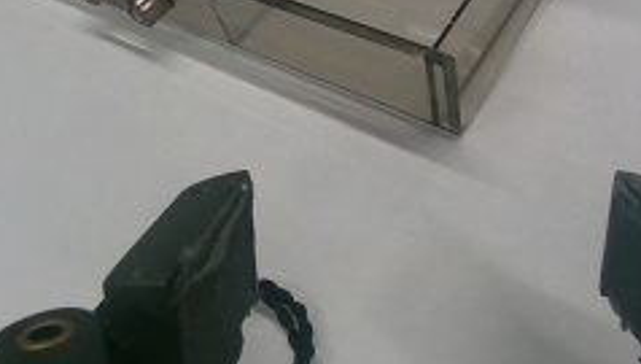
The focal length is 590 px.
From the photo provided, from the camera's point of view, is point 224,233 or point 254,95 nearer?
point 224,233

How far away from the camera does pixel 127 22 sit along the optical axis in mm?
206

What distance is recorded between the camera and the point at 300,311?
0.13 metres

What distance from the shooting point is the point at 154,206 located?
163 mm

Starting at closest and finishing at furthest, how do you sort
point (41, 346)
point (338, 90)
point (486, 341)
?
point (41, 346), point (486, 341), point (338, 90)

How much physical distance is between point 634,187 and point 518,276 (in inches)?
2.01

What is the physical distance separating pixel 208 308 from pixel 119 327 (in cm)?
1.1

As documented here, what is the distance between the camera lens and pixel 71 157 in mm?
179

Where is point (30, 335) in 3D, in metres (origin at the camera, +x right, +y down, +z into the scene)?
(-0.031, 0.017, 0.067)

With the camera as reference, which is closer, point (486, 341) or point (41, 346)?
point (41, 346)

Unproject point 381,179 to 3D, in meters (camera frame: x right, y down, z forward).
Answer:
(0.016, -0.001, 0.151)

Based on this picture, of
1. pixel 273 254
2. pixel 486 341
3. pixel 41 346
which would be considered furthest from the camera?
pixel 273 254

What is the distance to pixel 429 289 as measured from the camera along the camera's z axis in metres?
0.13

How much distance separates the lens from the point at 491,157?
0.15 metres

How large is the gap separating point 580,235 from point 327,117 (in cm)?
7.4

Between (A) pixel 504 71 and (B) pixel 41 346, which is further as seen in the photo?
(A) pixel 504 71

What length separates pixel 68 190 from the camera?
17.3cm

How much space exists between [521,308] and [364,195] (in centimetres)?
4.7

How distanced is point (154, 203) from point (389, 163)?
6.4 centimetres

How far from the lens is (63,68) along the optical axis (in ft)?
0.66

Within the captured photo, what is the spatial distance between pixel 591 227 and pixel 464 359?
0.04m

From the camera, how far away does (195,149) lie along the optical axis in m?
0.17

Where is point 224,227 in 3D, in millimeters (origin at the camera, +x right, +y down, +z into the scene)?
(-13, 6, 81)
